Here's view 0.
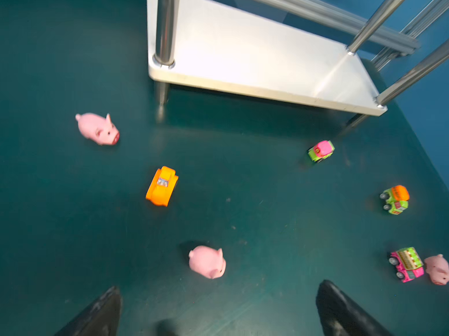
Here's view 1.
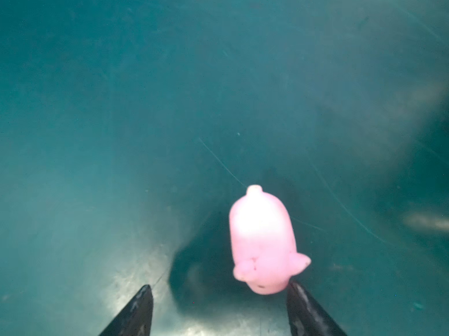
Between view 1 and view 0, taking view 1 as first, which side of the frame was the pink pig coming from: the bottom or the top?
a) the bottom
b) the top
a)

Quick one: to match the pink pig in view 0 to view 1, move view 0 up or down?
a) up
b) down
b)

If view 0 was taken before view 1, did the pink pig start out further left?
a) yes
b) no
a)

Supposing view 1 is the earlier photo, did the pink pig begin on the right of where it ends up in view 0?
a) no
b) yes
b)

